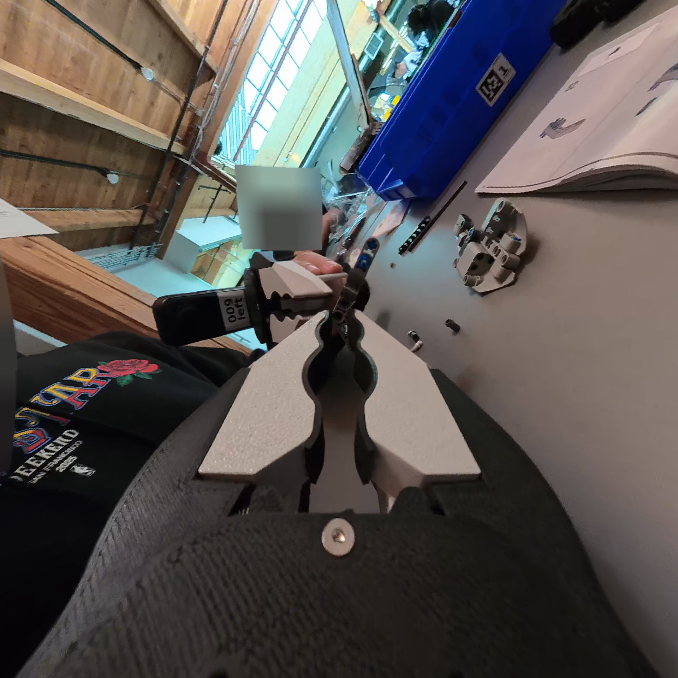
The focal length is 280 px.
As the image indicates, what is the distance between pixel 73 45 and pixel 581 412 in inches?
173.21

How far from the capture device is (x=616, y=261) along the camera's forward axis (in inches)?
4.93

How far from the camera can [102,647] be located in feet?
0.13

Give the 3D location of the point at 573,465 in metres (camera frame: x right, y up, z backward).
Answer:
(0.082, -0.044, -0.099)

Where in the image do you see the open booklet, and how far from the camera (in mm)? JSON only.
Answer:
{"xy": [605, 147], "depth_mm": 145}

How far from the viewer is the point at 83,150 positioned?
10.621 feet

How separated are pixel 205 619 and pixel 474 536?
0.04m

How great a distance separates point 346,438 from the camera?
0.810ft

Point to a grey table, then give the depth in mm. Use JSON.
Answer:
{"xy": [572, 367], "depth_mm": 117}

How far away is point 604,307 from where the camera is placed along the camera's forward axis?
0.12 m

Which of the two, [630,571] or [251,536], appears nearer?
[251,536]

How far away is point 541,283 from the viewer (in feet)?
0.51

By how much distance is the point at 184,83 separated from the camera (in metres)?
4.10

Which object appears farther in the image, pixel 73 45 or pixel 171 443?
pixel 73 45

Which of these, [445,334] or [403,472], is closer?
[403,472]

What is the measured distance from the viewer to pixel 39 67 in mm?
2422

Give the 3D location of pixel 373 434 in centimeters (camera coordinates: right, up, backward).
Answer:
(0.9, -2.4, -7.2)

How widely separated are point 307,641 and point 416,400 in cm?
5.6

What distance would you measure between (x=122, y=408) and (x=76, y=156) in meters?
4.51
